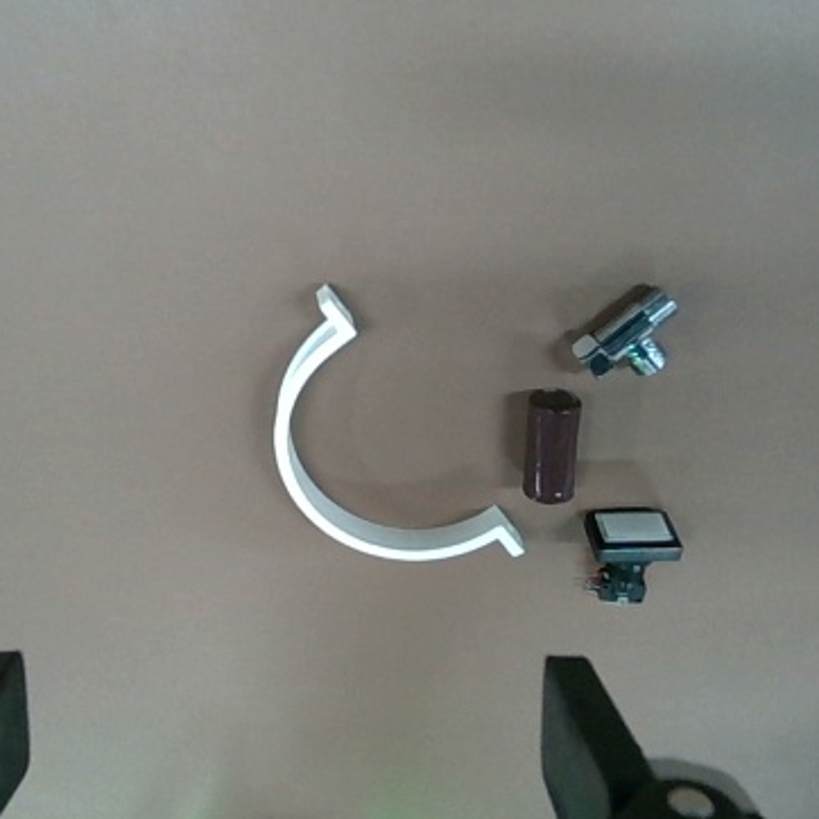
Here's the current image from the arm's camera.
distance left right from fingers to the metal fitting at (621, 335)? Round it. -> right 6 inches
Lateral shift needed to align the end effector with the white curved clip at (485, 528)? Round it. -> right 4 inches
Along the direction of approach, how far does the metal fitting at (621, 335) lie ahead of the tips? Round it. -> 12 inches
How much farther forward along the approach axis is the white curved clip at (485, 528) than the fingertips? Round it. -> 14 inches
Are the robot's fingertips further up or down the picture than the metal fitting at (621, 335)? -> down
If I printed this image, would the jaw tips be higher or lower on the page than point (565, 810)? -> higher
